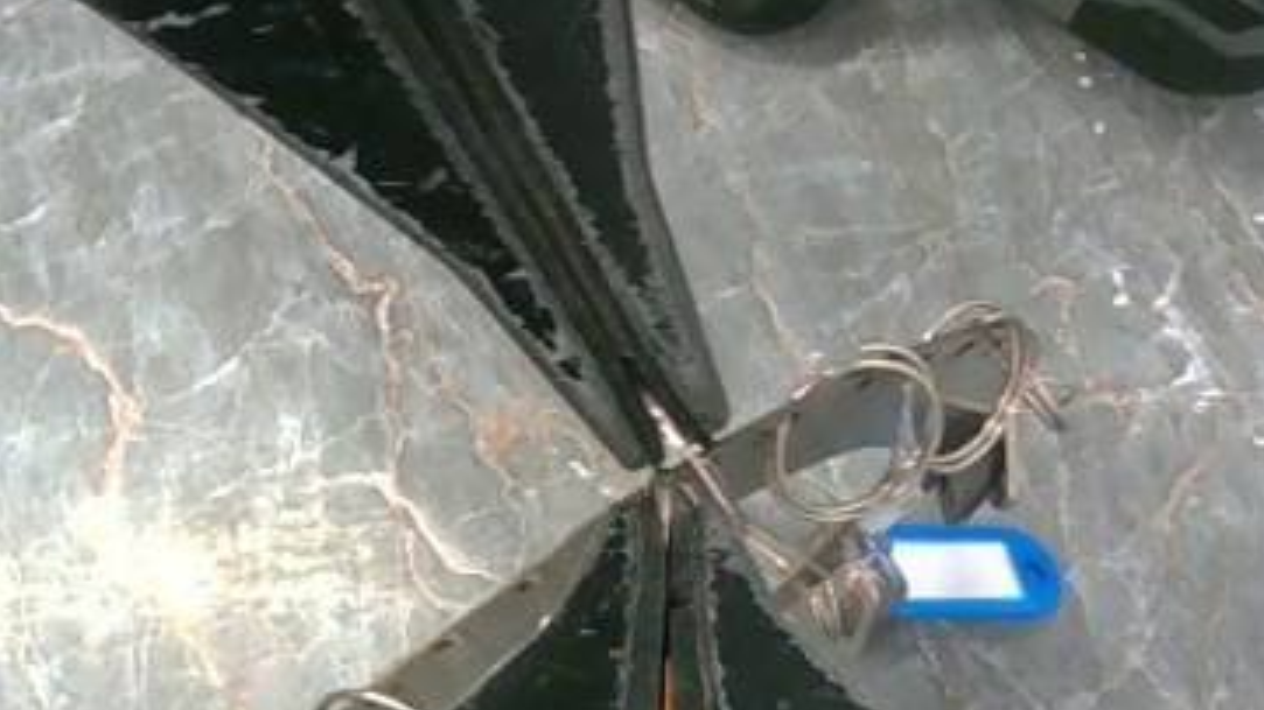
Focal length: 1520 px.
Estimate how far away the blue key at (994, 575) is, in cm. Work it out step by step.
Physical size: about 3.7 cm
Opposite edges: (894, 575), (1059, 575)
Size in the image = 1059 - 894 = 165 px
Distance = focal length * physical size / size in the image = 1520 * 3.7 / 165 = 34.1 cm
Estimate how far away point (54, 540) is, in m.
0.340
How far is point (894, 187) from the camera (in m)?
0.373
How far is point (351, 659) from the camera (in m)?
0.330
